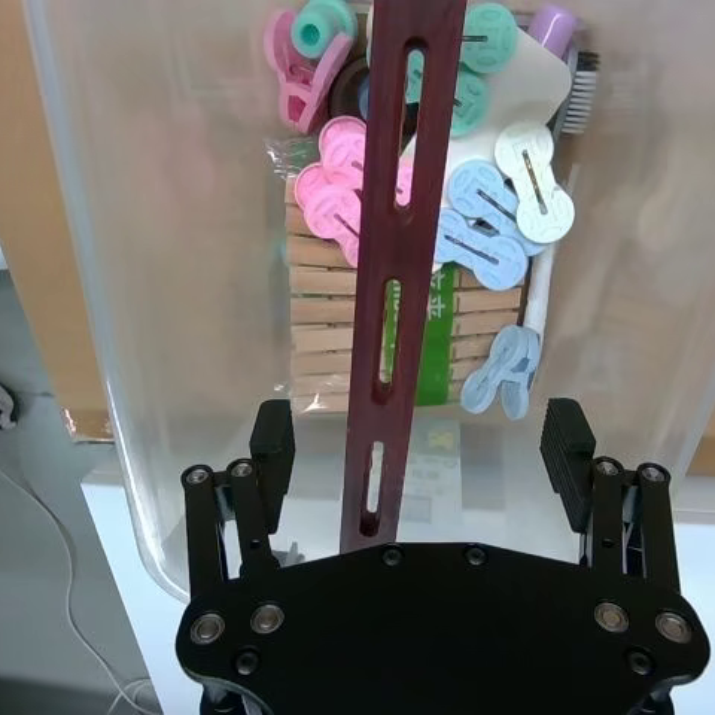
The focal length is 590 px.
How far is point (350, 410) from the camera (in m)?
0.160
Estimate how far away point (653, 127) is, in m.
0.264
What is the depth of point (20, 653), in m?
1.461
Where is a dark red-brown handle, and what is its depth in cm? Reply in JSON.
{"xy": [396, 252], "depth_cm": 13.7}
